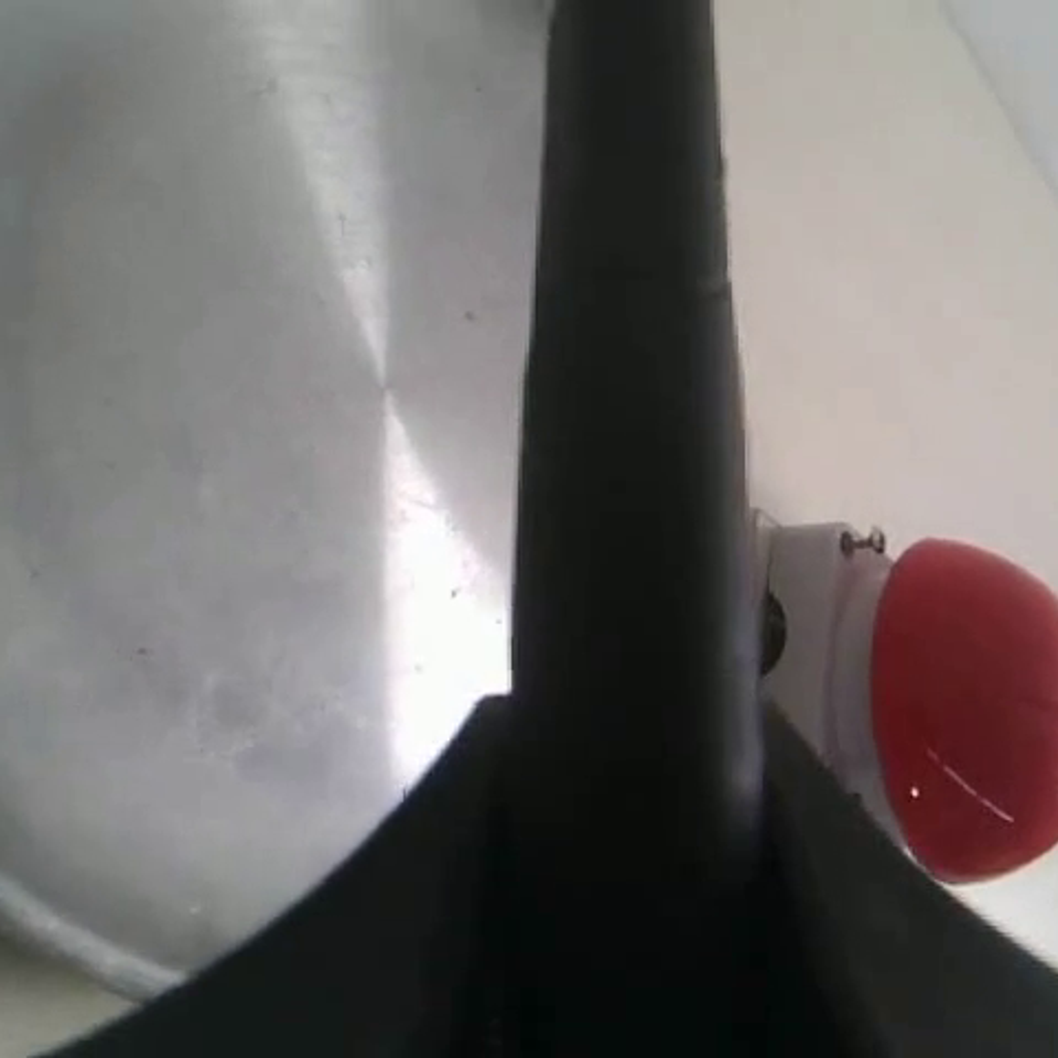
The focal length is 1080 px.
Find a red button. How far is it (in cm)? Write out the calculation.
Pixel: (990, 717)
Edge pixels: (989, 554), (989, 876)
Size in pixels = 876 - 554 = 322 px
Real size ≈ 8.3 cm
Distance = focal length × real size / size in pixels = 1080 × 8.3 / 322 = 27.8 cm
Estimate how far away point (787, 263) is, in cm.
33.5
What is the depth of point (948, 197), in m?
0.452
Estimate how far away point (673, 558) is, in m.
0.084
